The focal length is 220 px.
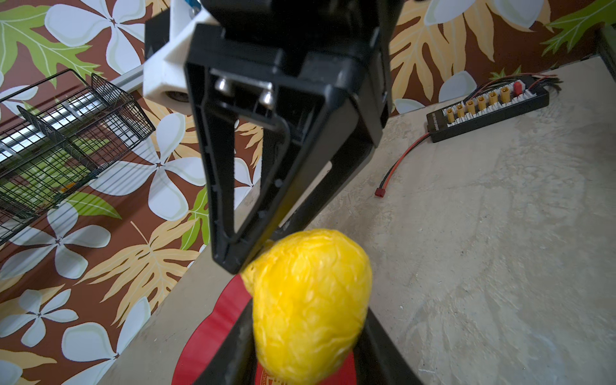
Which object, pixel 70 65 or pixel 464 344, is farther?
pixel 70 65

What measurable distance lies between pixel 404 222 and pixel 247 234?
0.253m

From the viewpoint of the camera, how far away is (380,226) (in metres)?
0.303

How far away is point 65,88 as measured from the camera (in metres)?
0.444

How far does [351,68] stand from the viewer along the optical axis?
0.061 m

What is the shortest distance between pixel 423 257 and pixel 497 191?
112 mm

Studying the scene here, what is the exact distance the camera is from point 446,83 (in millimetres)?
472

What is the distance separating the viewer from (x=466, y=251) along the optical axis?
0.222 metres

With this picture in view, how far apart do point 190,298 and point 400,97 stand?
0.649m

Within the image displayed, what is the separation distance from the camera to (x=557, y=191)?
21.3 centimetres

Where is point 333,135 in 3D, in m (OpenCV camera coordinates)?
(0.009, -0.016, 0.069)

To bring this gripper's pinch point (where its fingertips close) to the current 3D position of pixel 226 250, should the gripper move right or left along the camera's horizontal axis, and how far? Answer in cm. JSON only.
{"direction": "left", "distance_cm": 3.4}

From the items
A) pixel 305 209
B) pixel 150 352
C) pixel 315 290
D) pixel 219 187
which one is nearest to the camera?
pixel 315 290

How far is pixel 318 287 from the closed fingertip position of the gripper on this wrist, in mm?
34

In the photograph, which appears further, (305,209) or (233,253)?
(305,209)

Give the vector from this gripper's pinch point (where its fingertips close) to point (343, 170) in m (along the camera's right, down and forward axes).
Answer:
(0.020, -0.060, 0.018)

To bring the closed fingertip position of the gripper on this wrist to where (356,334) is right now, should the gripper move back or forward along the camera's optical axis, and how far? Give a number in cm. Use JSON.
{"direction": "back", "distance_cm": 2.1}

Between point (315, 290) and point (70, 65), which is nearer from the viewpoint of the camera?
point (315, 290)

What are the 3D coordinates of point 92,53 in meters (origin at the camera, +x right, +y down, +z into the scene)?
(-0.472, -0.281, 0.475)

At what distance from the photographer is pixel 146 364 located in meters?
0.384

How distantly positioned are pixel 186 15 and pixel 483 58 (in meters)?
0.523

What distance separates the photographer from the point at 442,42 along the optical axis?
424 millimetres

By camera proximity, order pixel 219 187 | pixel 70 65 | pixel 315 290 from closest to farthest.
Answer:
pixel 315 290 → pixel 219 187 → pixel 70 65

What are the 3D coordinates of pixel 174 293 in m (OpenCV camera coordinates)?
(-0.313, 0.227, 0.510)

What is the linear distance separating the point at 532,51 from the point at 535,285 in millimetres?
415

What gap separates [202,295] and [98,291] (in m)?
0.247

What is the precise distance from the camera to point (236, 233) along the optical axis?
90 millimetres
